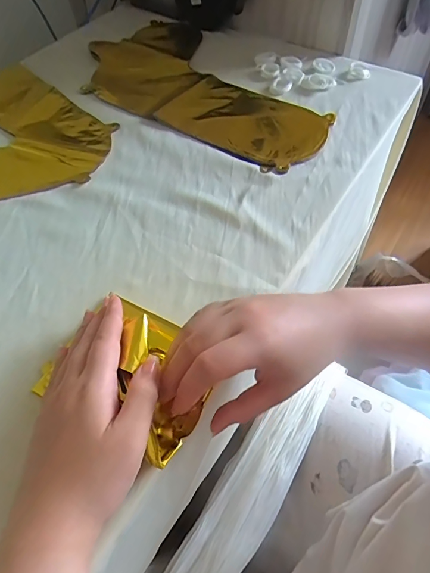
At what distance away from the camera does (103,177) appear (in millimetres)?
457

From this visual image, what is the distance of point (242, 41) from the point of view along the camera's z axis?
633 millimetres

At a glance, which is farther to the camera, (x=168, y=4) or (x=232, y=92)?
(x=168, y=4)

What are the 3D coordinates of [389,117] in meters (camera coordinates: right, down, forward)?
(0.222, -0.215, 0.501)

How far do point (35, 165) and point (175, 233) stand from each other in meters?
0.21

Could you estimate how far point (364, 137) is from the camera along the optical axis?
48.1cm

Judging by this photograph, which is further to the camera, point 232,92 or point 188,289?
point 232,92

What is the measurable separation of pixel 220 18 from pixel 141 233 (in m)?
0.46

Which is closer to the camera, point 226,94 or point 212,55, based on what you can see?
point 226,94

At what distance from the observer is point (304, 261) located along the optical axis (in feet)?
1.26

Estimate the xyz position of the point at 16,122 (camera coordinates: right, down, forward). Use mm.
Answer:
(-266, -219, 528)

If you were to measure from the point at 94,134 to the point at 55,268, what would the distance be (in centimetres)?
21.1

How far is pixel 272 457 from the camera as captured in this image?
47.5 cm

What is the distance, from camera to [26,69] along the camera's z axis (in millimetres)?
596

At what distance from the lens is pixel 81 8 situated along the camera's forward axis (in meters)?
0.81

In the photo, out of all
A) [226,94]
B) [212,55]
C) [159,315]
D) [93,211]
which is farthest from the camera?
[212,55]

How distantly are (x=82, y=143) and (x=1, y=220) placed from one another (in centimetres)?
14.2

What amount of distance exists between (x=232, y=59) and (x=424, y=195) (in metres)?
1.20

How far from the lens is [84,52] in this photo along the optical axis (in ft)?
2.05

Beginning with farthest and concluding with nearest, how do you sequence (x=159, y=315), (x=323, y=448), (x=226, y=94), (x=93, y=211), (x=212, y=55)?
(x=212, y=55) → (x=226, y=94) → (x=323, y=448) → (x=93, y=211) → (x=159, y=315)

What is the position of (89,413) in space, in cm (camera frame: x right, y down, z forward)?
(-7.8, 7.8, 24.4)

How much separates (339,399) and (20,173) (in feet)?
1.59

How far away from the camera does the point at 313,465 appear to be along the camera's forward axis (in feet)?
1.58
